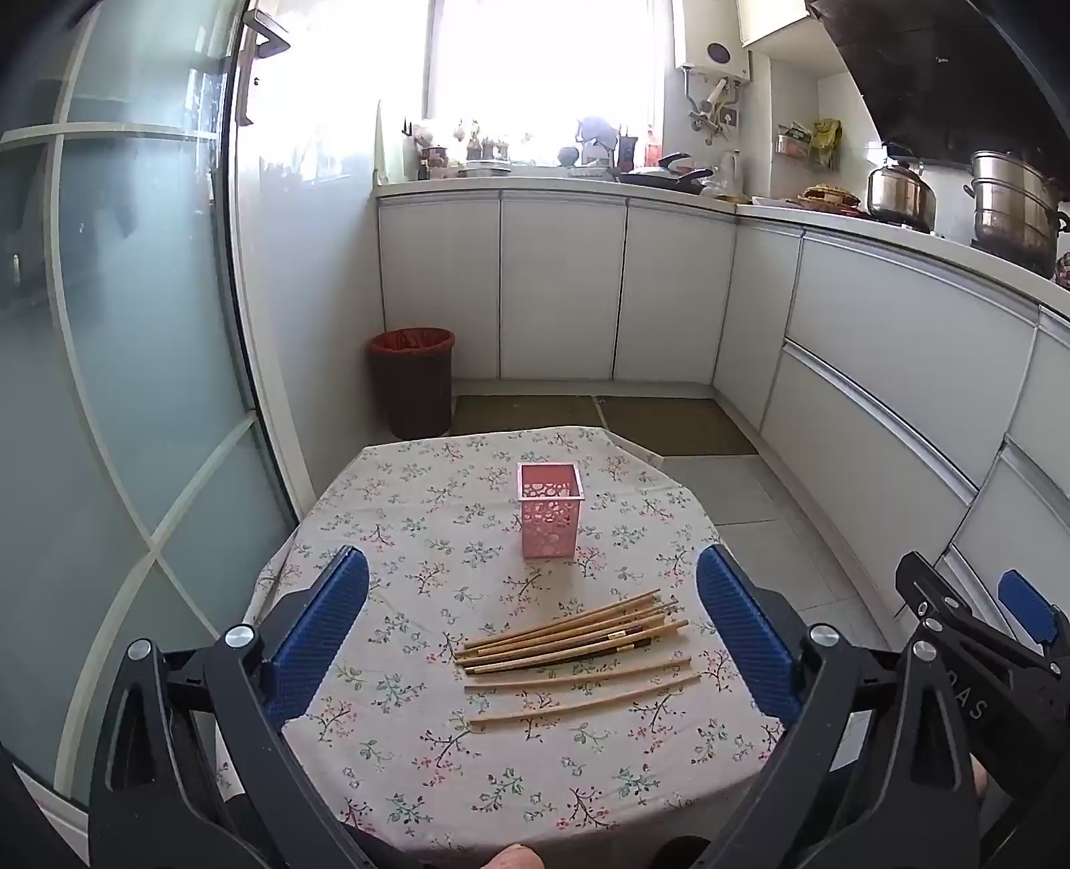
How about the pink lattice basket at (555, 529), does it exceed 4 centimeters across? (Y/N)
Y
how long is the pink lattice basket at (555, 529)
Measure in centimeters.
I'd say 12.0 centimeters.
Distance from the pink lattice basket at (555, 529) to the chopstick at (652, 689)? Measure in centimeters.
I'd say 22.3 centimeters.
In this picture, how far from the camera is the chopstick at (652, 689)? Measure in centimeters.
Its depth is about 35.2 centimeters.
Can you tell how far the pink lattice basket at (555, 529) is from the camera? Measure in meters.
Roughly 0.493 meters from the viewpoint.
